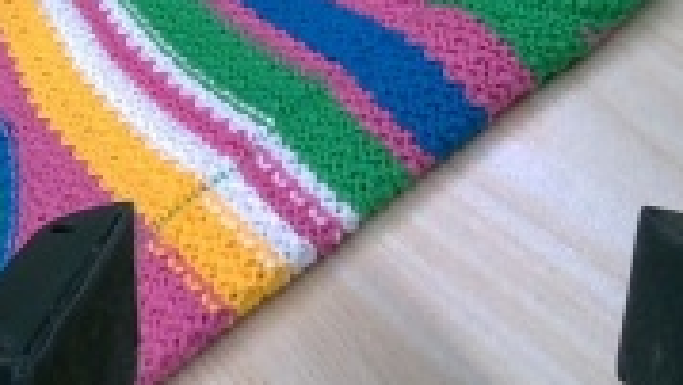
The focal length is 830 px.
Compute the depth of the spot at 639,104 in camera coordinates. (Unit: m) 0.17 m
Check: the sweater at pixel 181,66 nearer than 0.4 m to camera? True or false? true
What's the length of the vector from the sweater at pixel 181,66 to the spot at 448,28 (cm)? 6 cm
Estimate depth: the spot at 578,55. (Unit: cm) 17 cm
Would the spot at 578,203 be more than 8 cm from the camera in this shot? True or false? true
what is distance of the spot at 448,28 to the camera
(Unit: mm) 176 mm
